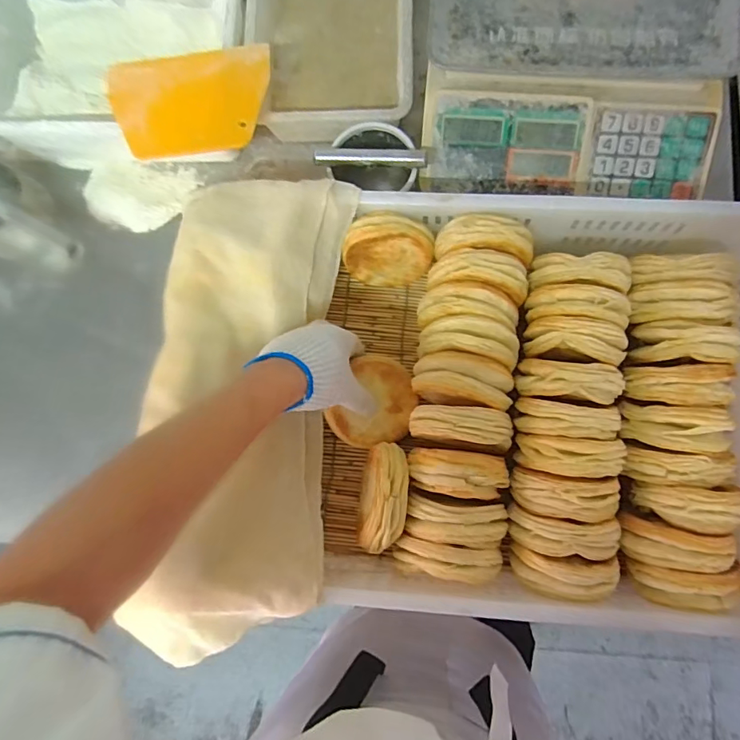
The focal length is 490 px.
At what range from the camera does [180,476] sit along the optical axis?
0.34 meters

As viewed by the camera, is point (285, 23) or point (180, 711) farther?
point (180, 711)

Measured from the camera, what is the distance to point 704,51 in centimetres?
52.3

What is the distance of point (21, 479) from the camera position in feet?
2.24

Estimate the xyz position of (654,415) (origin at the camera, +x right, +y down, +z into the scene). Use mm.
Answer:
(290, 47, 477)

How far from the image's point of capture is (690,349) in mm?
473

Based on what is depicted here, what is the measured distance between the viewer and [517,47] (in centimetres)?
55.1

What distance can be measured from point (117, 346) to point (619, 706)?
4.988 ft

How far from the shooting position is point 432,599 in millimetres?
469

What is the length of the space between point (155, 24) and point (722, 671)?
1919 mm

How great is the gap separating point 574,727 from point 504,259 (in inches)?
55.00

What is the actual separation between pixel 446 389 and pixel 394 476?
102 mm

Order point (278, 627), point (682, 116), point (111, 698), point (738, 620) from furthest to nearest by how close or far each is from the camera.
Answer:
point (278, 627)
point (682, 116)
point (738, 620)
point (111, 698)

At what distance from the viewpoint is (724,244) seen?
0.51 metres

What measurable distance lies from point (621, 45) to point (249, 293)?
0.50 metres

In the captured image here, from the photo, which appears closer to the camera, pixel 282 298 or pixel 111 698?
pixel 111 698

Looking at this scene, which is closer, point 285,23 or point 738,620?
point 738,620

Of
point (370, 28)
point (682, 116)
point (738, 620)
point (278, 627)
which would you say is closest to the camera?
point (738, 620)

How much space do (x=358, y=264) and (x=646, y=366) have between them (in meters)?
0.34

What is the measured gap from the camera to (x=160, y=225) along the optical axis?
2.270 feet

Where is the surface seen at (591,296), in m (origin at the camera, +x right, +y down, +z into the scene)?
(0.228, -0.074, 0.486)

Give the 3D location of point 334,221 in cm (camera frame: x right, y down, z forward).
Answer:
(-3.6, -16.3, 54.3)

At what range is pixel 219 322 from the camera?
522 millimetres
